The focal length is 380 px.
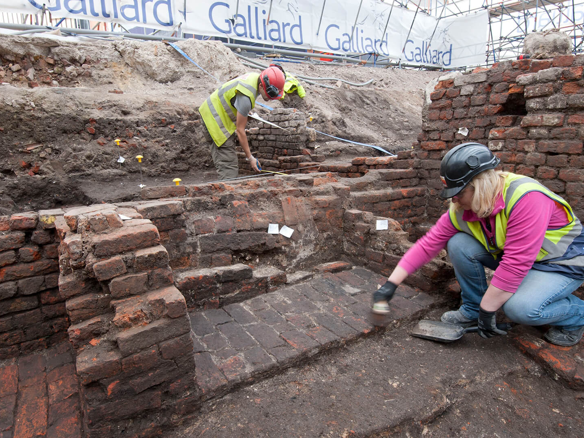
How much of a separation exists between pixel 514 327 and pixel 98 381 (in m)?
2.68

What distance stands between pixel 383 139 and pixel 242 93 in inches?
216

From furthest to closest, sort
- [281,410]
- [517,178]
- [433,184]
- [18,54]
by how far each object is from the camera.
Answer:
[18,54]
[433,184]
[517,178]
[281,410]

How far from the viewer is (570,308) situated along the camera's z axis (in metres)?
2.39

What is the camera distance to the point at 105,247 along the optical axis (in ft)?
6.20

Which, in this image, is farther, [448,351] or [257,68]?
[257,68]

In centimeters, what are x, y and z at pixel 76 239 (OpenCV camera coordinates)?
(-116, 11, 202)

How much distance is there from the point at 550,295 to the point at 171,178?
16.3 ft

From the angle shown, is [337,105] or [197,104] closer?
[197,104]

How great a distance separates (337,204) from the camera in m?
3.96

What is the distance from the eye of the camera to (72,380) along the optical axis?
231 cm

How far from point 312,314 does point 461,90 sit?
3151 millimetres

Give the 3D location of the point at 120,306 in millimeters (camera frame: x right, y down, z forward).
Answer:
(-839, 430, 1838)

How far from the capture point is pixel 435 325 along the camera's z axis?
271cm

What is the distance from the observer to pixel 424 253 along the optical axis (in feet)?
8.63

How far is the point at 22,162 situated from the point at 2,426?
148 inches

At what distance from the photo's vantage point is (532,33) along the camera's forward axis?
445cm

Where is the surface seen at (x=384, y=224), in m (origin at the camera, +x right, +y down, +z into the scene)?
(0.89, 0.05, 3.63)

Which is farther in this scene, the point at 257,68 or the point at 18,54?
the point at 257,68

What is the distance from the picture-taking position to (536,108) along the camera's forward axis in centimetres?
341

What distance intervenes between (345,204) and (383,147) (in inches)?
188

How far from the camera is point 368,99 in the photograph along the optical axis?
431 inches

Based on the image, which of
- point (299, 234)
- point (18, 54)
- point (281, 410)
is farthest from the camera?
point (18, 54)
